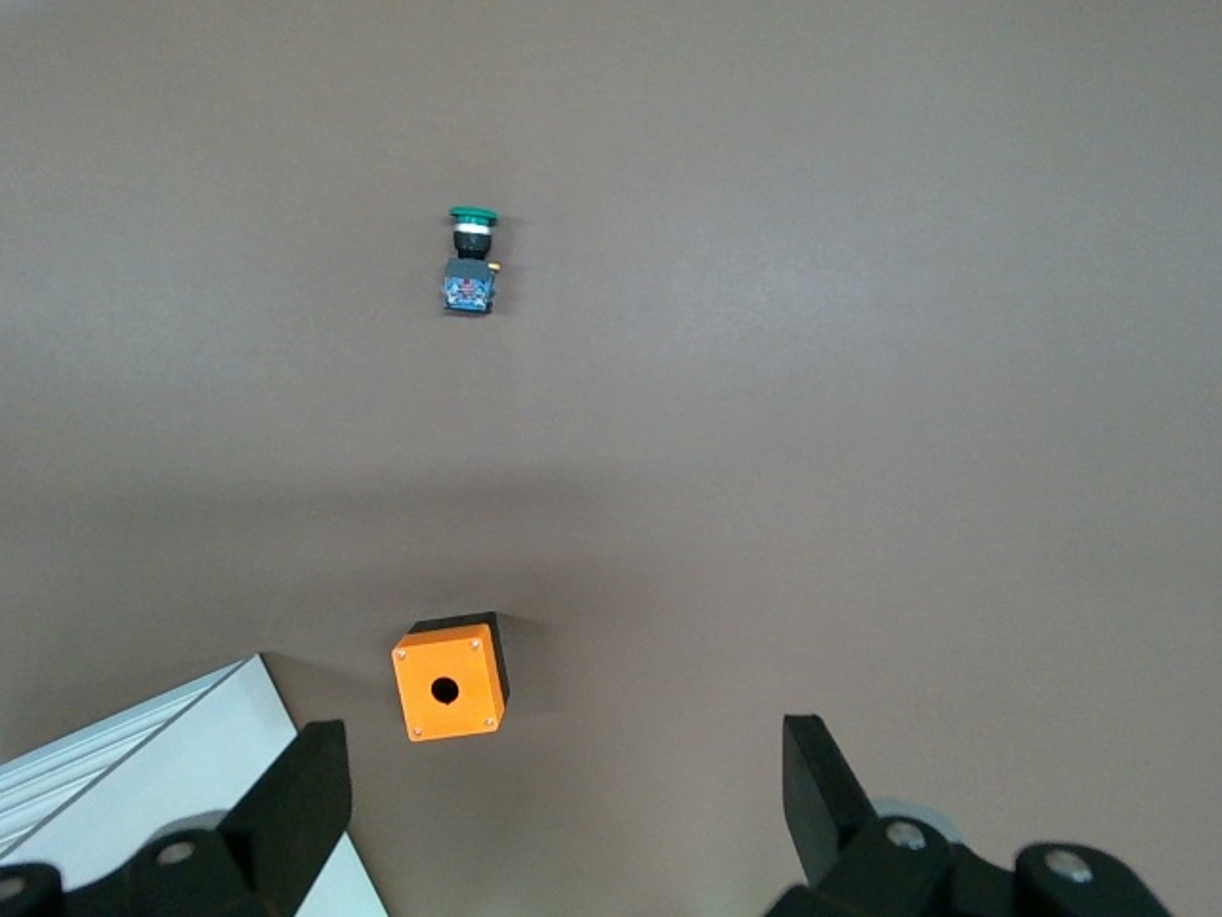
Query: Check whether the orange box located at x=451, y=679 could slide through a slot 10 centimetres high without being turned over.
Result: yes
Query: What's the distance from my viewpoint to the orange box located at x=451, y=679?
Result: around 58.3 centimetres
